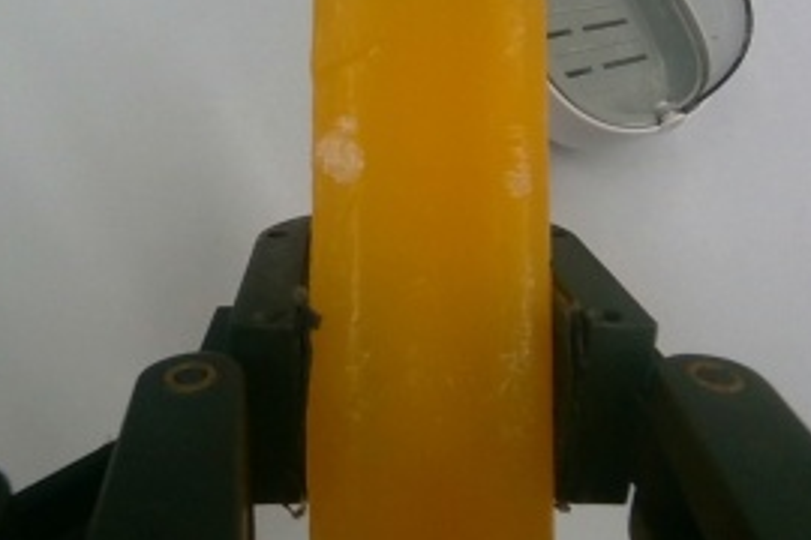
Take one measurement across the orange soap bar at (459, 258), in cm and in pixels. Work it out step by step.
Real span ≈ 3.0 cm
Endpoints: (310, 258), (548, 258)
Apparent span = 548 − 310 = 238 px
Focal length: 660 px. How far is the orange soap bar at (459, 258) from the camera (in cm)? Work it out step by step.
Distance from the camera = focal length × real span ÷ apparent span = 660 × 3.0 ÷ 238 = 8.3 cm
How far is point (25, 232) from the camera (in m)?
0.238
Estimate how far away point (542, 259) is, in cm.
8.4
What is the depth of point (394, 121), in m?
0.084
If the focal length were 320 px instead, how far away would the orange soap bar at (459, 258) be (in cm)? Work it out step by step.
Distance from the camera = focal length × real span ÷ apparent span = 320 × 3.0 ÷ 238 = 4.0 cm
